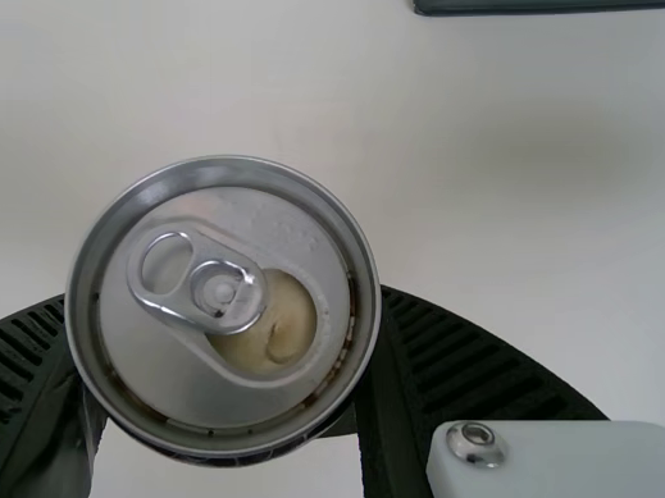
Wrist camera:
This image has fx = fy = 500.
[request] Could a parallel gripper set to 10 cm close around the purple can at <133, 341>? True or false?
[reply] true
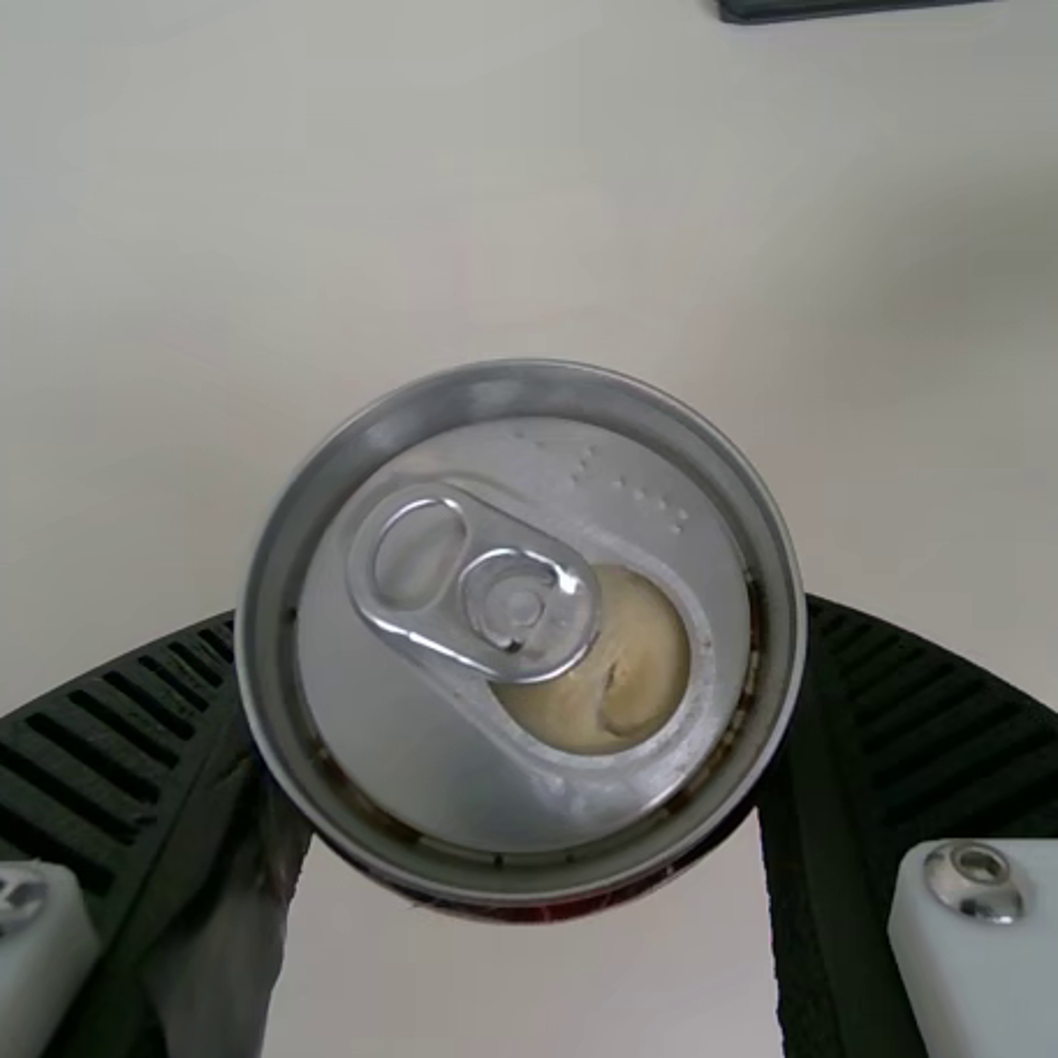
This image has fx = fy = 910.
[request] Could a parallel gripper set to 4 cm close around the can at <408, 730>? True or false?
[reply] false
